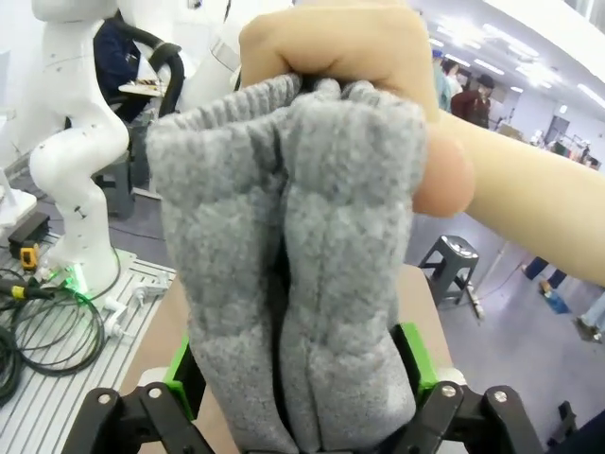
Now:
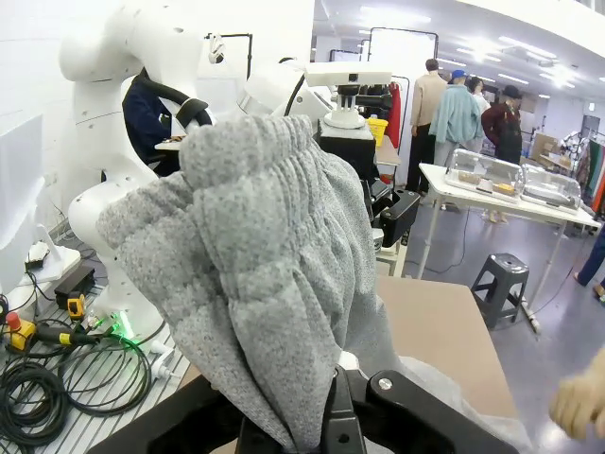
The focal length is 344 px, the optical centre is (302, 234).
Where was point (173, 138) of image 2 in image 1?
[139, 81]
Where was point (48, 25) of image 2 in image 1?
out of view
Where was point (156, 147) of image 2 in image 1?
[120, 88]
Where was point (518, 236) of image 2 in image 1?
[472, 222]
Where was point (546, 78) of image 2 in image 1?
[523, 73]
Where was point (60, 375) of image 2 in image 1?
[13, 331]
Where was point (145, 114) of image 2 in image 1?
[113, 54]
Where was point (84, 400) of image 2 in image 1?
[37, 358]
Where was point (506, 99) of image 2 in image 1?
[479, 87]
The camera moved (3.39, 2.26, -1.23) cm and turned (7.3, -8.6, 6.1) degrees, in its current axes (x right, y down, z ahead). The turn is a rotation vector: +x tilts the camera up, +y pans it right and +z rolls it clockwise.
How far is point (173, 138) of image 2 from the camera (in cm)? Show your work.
Match in image 1: (139, 81)
Lens distortion: too large to triangulate
Depth by eye ≈ 237.9 cm
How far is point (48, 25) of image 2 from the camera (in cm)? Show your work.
Match in image 1: out of view, so can't triangulate
Depth by eye ≈ 176.5 cm
